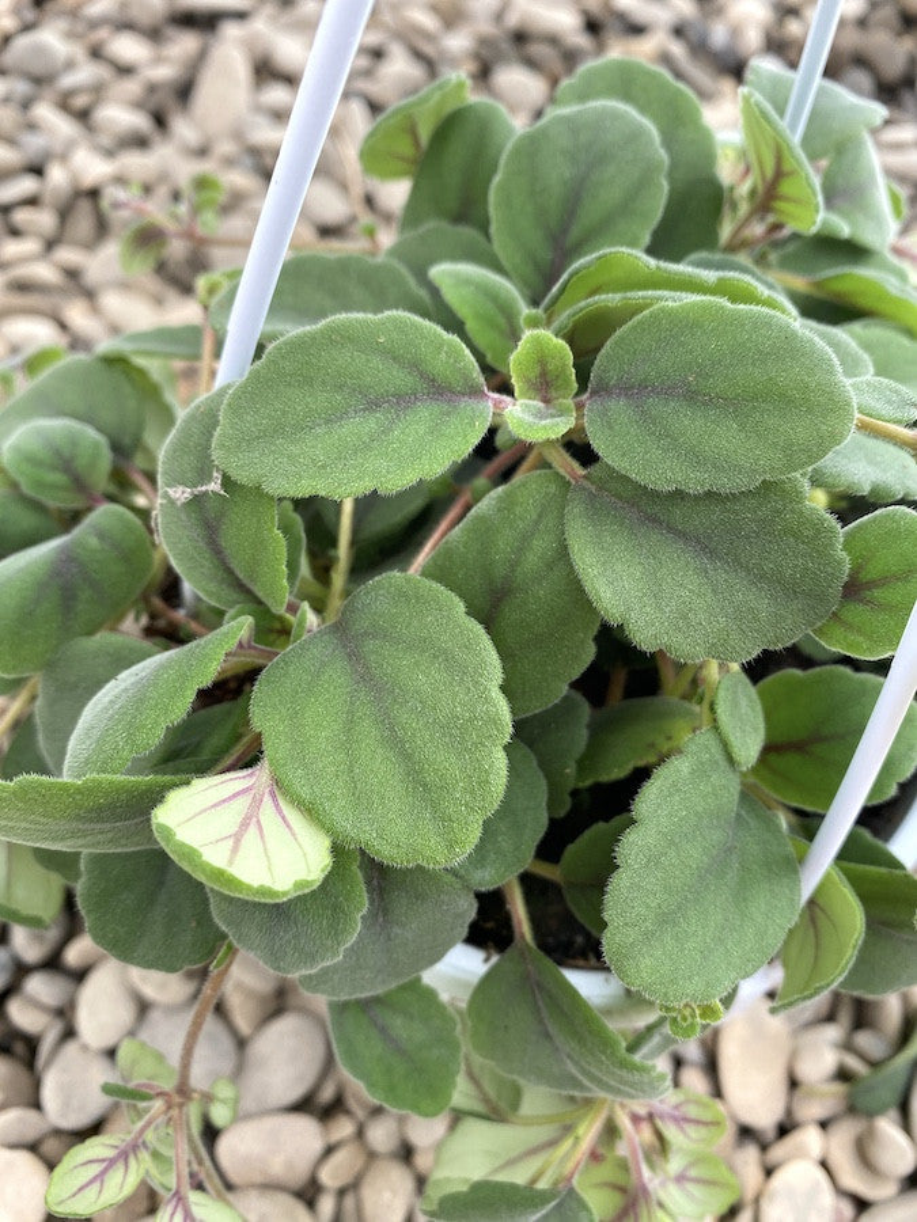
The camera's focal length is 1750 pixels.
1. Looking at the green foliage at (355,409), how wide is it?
3.1 centimeters
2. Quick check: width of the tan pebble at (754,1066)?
1.9 centimeters
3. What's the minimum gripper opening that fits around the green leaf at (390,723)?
4.1 centimeters
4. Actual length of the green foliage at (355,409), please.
4.9 centimeters
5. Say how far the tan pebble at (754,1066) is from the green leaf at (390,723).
20.5 centimeters
